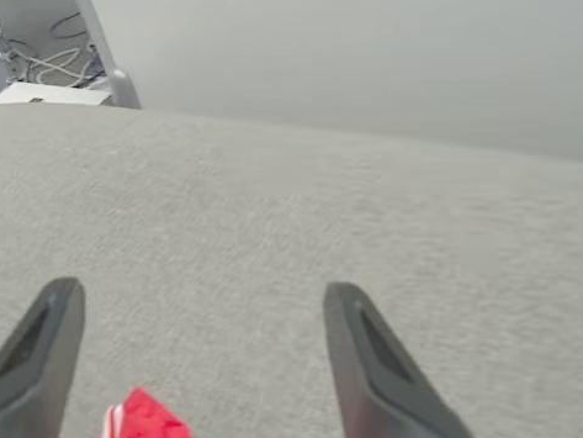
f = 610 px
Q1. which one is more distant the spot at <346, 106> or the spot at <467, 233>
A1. the spot at <346, 106>

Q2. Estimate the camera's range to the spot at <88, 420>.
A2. ~29.2 centimetres

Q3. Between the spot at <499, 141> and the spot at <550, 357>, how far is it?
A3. ~39.3 centimetres

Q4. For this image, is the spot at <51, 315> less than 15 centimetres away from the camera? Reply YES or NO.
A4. YES

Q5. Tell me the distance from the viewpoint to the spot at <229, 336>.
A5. ~32.2 centimetres

